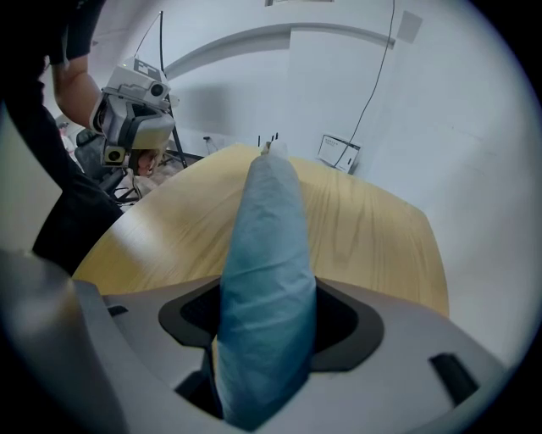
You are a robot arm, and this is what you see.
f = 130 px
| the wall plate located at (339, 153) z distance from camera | 81.9 centimeters |
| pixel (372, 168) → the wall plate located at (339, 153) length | 26.3 centimeters |
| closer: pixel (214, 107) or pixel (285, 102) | pixel (285, 102) |
